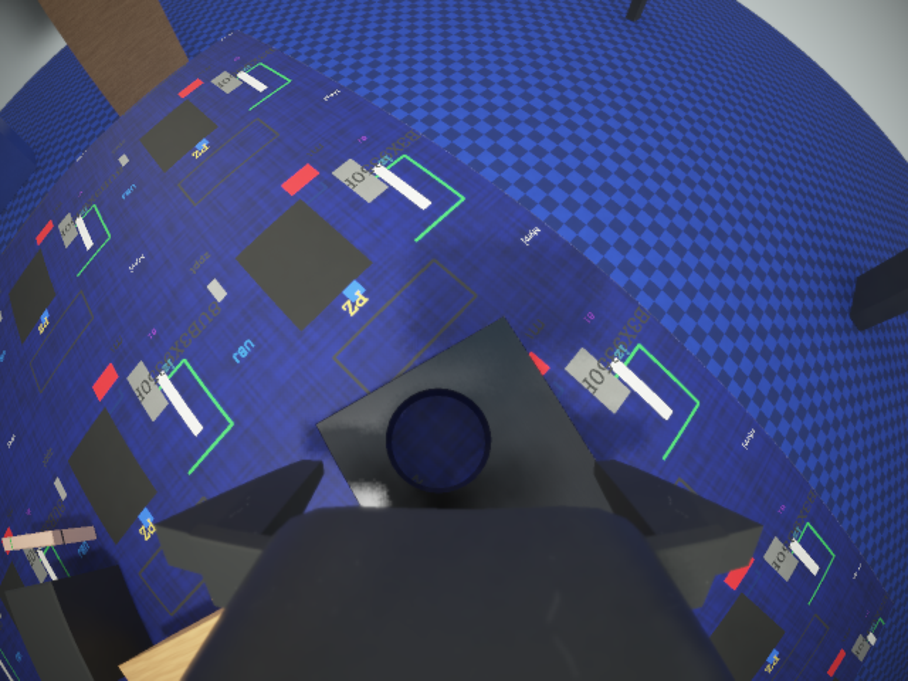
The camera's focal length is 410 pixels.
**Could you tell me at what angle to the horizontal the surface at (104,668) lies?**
90°.

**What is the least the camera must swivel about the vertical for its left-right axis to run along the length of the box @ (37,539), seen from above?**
19°.

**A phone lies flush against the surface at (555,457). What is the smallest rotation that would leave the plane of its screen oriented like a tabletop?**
0°.

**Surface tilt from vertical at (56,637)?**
90°.

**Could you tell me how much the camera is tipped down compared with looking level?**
74°.

